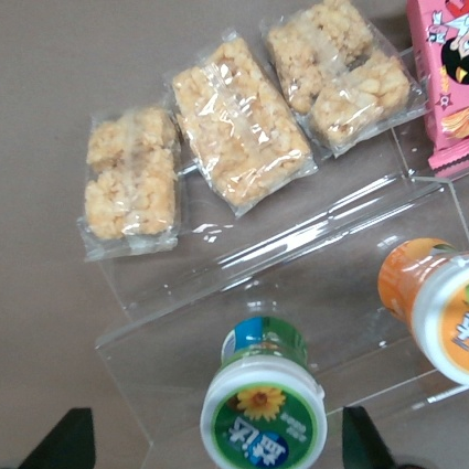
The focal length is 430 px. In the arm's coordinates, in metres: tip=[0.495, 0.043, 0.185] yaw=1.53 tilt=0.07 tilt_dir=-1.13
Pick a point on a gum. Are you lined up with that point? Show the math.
Gum: pixel (264, 412)
Spot straight below the gripper: (230, 380)
Gap right in the image ≈ 0.015 m
Gap up in the image ≈ -0.012 m
Image right, in the arm's axes = (cos(yaw), sin(yaw)) = (cos(1.53), sin(1.53)) = (0.041, 0.999)
Image up, in the arm's axes = (-sin(yaw), cos(yaw)) = (-0.999, 0.041)
Move = gap right × image right + gap up × image up = 0.015 × (0.041, 0.999) + (-0.012) × (-0.999, 0.041) = (0.013, 0.014) m
Target = tip + move = (0.495, 0.043) + (0.013, 0.014) = (0.508, 0.057) m
Distance to move = √(0.013² + 0.014²) = 0.019 m
Lined up (within 0.02 m)? 0.019 < 0.02, so yes
